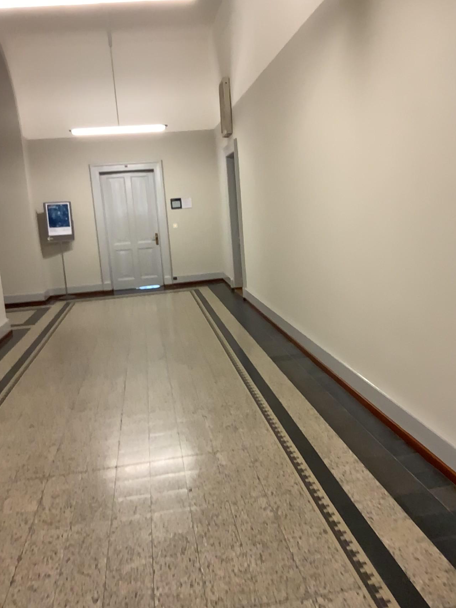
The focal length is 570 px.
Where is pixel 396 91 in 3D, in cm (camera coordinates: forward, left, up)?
(321, -96, 121)

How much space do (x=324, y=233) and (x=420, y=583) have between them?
10.0 feet

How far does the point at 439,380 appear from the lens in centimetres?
310

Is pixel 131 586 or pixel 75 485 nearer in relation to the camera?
pixel 131 586

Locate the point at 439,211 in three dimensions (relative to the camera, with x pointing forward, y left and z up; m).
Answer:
(2.91, -1.08, 0.47)

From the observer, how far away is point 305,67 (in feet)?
15.8

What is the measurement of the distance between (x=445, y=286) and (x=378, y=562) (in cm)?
137

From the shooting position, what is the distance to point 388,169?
3.45 meters

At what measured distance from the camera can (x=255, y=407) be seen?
4.33 metres

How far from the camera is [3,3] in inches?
131

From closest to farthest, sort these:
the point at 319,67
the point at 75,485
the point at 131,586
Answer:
the point at 131,586
the point at 75,485
the point at 319,67

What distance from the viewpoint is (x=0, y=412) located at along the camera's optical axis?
460cm

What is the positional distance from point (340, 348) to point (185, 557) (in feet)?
8.31

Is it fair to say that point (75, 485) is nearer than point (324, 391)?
Yes

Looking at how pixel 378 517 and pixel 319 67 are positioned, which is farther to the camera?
pixel 319 67

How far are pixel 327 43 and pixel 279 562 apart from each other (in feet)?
11.8

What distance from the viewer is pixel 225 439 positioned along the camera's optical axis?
12.4ft

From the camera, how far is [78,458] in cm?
367

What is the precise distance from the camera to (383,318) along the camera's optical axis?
377cm

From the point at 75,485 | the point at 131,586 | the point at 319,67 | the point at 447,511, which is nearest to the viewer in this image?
the point at 131,586

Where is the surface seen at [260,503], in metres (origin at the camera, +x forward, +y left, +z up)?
(2.96, -0.17, -1.02)

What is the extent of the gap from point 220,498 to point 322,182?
278 centimetres

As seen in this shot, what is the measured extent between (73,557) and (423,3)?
3.15 m
